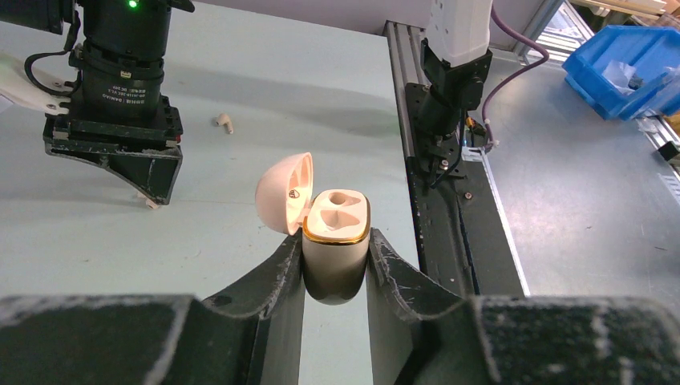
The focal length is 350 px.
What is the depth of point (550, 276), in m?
0.424
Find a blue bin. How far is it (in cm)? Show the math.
Pixel: (643, 47)
Endpoints: (621, 26), (621, 118)
Size in the image = 118 − 26 = 92 px
Physical size ≈ 17.8 cm
Depth = focal length × physical size / size in the image = 350 × 17.8 / 92 = 67.7 cm
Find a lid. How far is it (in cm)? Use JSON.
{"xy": [284, 184], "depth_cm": 11.1}
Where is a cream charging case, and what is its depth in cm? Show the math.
Pixel: (331, 216)
Endpoints: (281, 159), (362, 282)
Size in the image = √((362 − 281)² + (282 − 159)²) = 147 px
Physical size ≈ 5.0 cm
Depth = focal length × physical size / size in the image = 350 × 5.0 / 147 = 11.9 cm
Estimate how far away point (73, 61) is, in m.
0.261
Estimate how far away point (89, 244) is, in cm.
33.9
